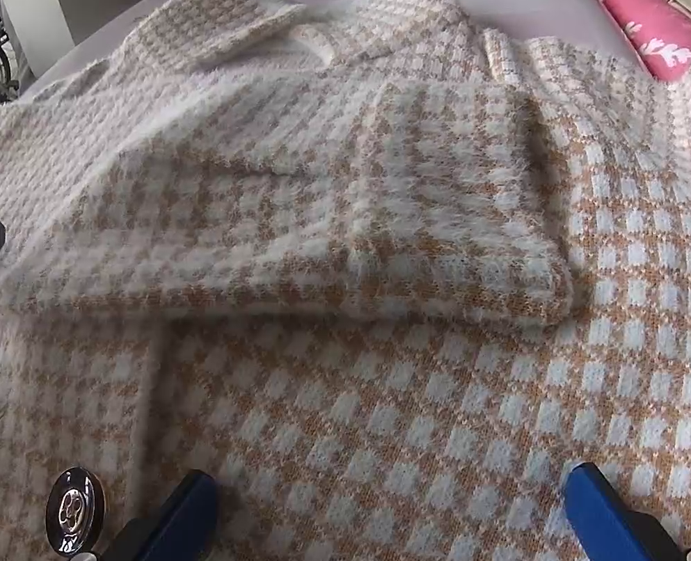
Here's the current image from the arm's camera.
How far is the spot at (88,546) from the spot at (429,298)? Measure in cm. 11.8
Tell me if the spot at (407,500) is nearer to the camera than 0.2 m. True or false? True
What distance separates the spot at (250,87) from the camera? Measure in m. 0.180
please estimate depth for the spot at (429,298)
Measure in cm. 11.9
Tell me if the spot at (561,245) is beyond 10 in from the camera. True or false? False
